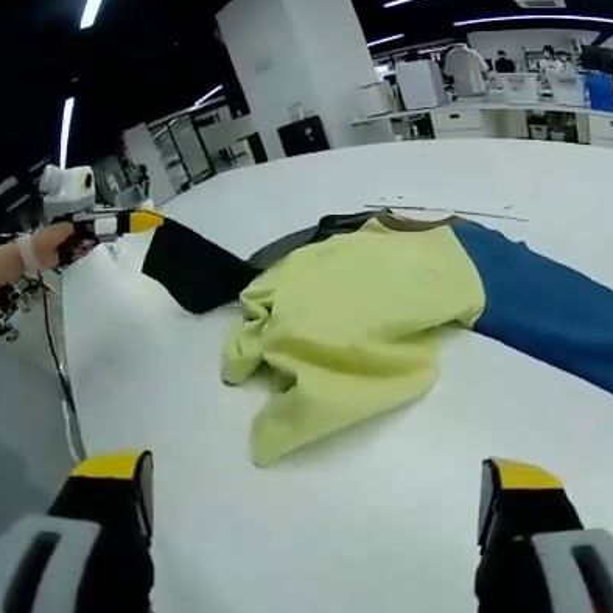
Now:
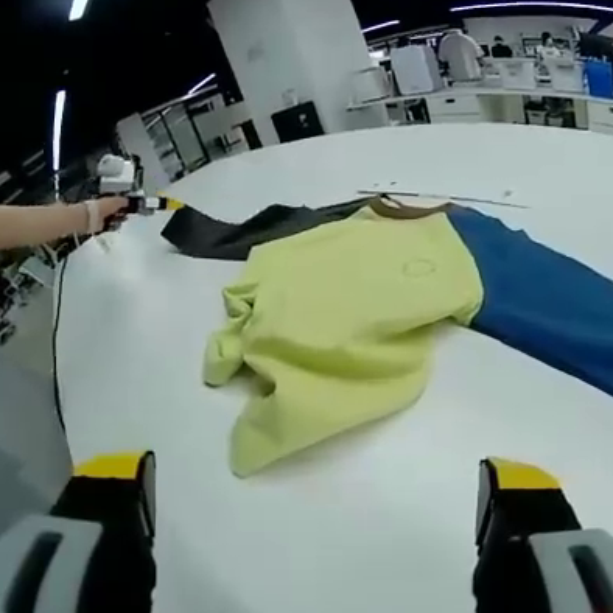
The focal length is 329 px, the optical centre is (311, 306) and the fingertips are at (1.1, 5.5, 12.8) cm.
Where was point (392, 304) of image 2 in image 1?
[401, 308]
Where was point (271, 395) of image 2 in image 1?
[290, 390]
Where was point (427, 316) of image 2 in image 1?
[433, 319]
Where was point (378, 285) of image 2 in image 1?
[388, 292]
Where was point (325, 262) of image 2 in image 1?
[337, 271]
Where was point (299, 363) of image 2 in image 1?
[315, 360]
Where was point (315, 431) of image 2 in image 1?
[331, 422]
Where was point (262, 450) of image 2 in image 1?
[280, 441]
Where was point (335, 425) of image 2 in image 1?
[350, 416]
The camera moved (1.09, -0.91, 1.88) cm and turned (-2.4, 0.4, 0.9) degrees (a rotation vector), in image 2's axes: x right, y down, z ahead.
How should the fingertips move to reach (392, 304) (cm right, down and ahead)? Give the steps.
In image 1: (401, 308)
Lens distortion: small
With the camera's turn undone = (401, 308) rotated by (2.4, -0.4, -0.9) degrees = (399, 293)
Parallax in y = 293 - 304 = -11 px
Pixels from centre = 293 - 306 = -13 px
Depth = (focal length * move down - pixels from centre * move ahead) / parallax = (329 * (-0.91) - (-13) * 1.88) / (-11) = (-299.39 - (-24.44)) / (-11) = -274.95 / (-11) = 25.0 cm
Right of the camera ≈ 6.3 cm
Down from the camera ≈ -0.2 cm
From the fingertips = (right, down, depth) - fingertips = (6.3, -0.2, 25.0) - (1.1, 5.5, 12.8) = (5.2, -5.7, 12.2) cm
Between the fingers? no
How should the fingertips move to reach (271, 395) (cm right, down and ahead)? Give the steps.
In image 1: (290, 390)
Lens distortion: too large to triangulate
Estimated depth ≈ 19.6 cm
Right of the camera ≈ -2.5 cm
Down from the camera ≈ 5.5 cm
From the fingertips = (right, down, depth) - fingertips = (-2.5, 5.5, 19.6) - (1.1, 5.5, 12.8) = (-3.6, 0.0, 6.8) cm
Between the fingers? no
